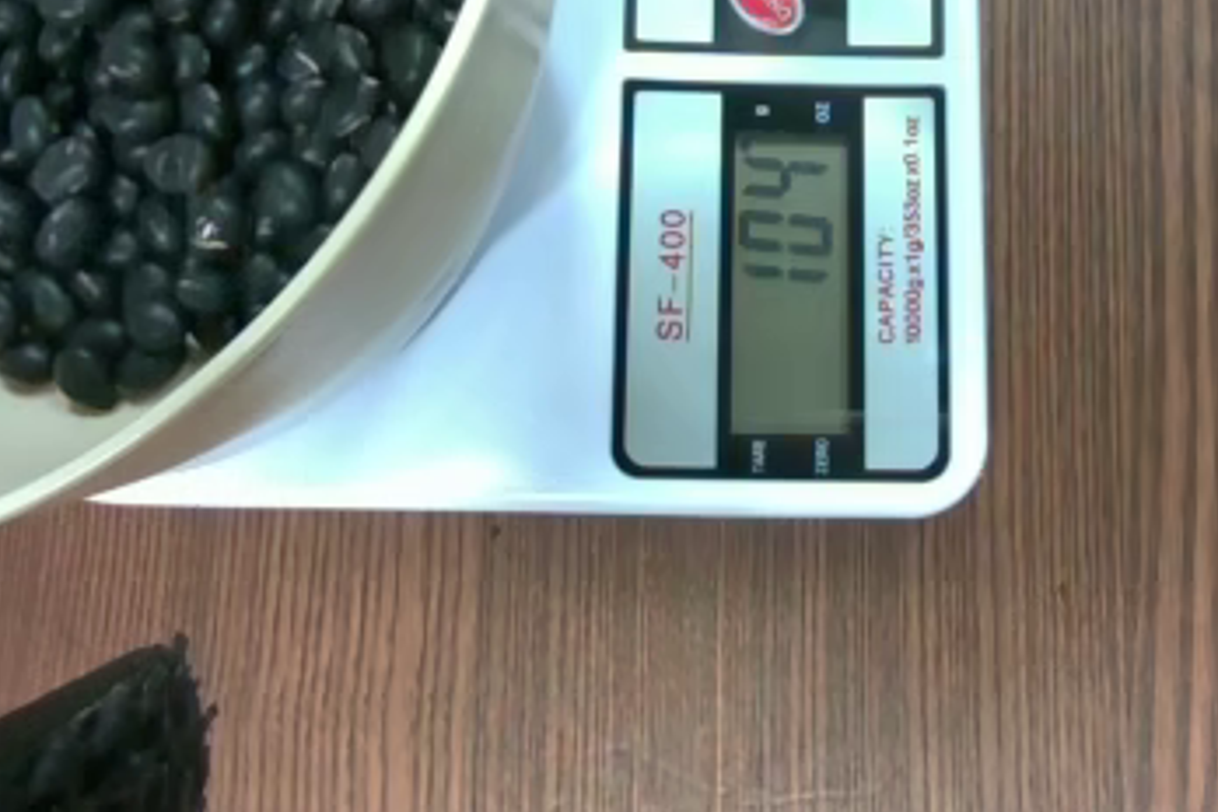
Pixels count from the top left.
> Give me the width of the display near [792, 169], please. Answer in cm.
2.0 centimetres, roughly.
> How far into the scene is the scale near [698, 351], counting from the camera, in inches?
7.5 inches from the camera.
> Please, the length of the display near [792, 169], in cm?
It comes to about 5.2 centimetres.
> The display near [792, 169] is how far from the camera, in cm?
It's about 19.6 centimetres away.
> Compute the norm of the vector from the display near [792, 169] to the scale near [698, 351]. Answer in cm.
My estimate is 3.5 centimetres.
